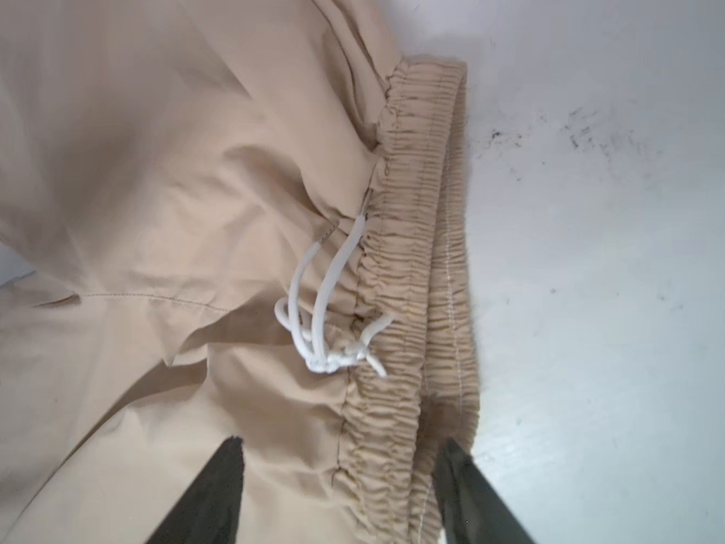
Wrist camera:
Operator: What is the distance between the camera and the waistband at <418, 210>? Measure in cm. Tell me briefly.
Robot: The camera is separated from the waistband at <418, 210> by 18.8 cm.
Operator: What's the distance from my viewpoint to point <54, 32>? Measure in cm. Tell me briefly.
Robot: Point <54, 32> is at a depth of 28.6 cm.
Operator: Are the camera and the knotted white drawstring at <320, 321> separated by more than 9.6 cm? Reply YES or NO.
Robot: YES
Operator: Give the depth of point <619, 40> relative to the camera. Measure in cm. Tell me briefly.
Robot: The range from the camera to point <619, 40> is 17.7 cm.
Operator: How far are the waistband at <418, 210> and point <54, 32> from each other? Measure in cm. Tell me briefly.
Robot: distance from the waistband at <418, 210> to point <54, 32> is roughly 35.1 cm
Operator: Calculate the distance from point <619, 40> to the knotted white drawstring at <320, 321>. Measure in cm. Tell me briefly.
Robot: The 3D distance between point <619, 40> and the knotted white drawstring at <320, 321> comes to 19.5 cm.
